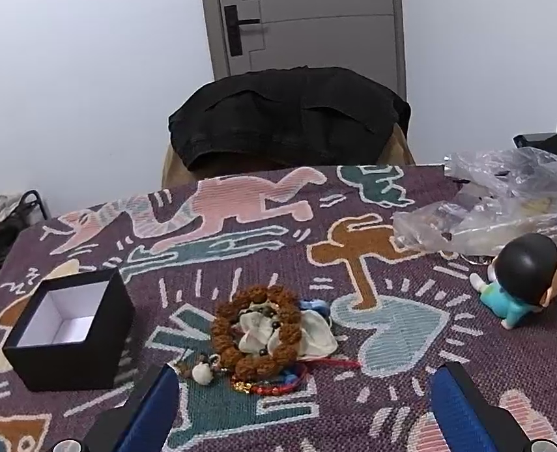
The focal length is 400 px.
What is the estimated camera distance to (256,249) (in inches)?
19.62

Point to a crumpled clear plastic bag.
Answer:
(511, 199)

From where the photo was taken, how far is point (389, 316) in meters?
0.360

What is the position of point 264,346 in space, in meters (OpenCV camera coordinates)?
(-0.012, 0.102, 0.330)

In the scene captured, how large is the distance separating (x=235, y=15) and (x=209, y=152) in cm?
112.9

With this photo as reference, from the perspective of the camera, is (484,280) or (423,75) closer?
(484,280)

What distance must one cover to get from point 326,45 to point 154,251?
1481 mm

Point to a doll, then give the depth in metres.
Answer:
(522, 278), 0.287 metres

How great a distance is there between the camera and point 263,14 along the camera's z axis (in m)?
1.591

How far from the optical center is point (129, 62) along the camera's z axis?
64.06 inches

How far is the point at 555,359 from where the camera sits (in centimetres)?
26.8

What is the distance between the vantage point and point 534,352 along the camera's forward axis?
0.281 metres

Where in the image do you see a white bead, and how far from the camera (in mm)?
(203,374), 313 mm

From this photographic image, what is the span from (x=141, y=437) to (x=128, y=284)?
41.8 centimetres

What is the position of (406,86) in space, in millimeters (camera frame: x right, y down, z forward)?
(604, -684, 1796)

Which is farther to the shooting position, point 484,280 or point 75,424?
point 484,280

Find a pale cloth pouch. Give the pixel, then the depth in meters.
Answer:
[314,333], 0.332 meters

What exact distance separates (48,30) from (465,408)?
204.3 cm

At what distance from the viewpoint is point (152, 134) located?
1.795m

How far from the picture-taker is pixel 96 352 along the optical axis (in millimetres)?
310

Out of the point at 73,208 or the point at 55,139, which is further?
the point at 73,208
